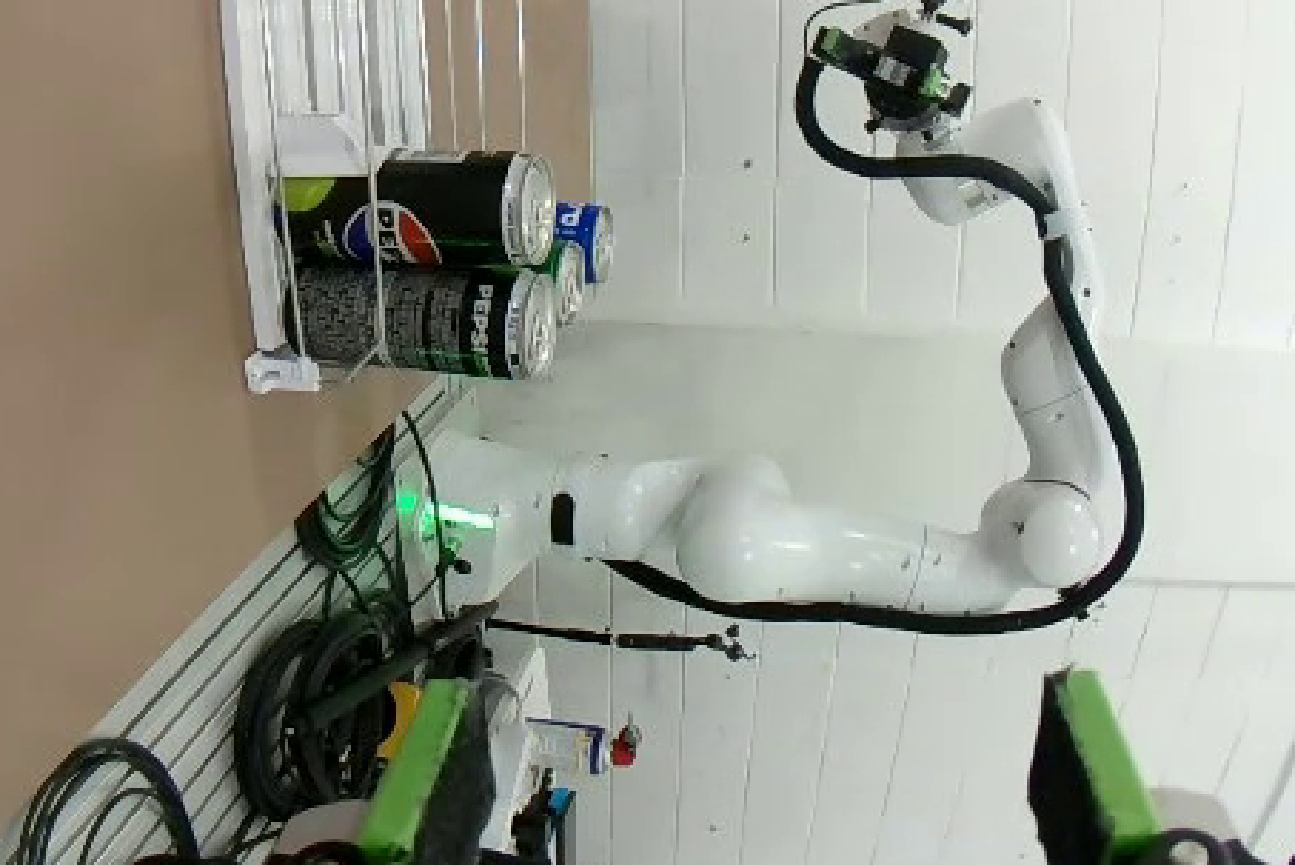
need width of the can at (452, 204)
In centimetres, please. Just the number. 5.4
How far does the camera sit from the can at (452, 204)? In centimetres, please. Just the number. 47.4
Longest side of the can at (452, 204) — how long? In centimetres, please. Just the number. 13.5
